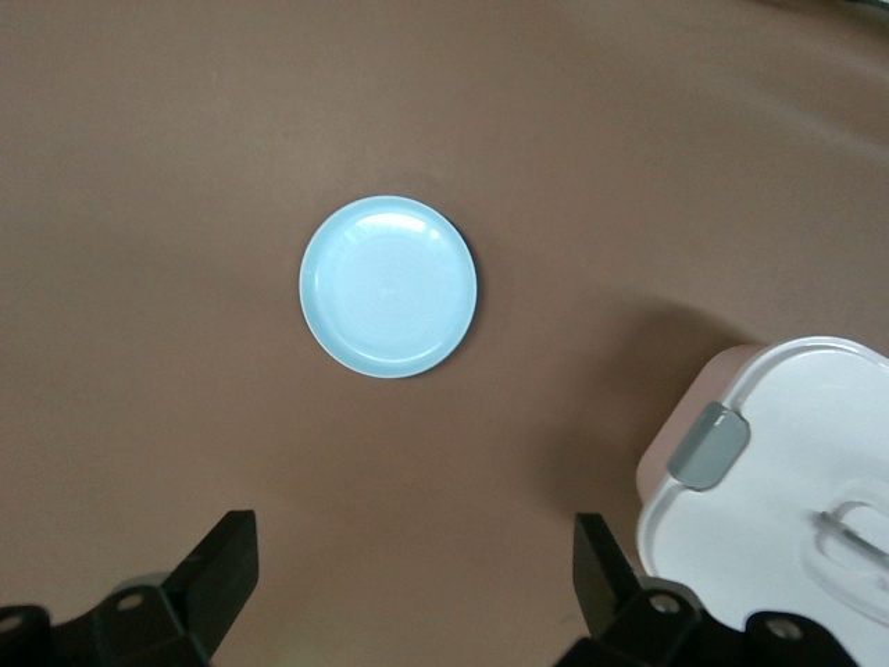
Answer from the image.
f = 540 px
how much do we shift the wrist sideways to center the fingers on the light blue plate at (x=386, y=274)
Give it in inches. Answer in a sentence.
Laterally, the light blue plate at (x=386, y=274) lies away from the gripper tips by 2.2 in to the left.
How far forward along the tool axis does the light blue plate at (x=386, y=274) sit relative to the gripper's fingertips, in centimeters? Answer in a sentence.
Moving straight along its axis, the tool tip reaches the level of the light blue plate at (x=386, y=274) after 40.4 cm.
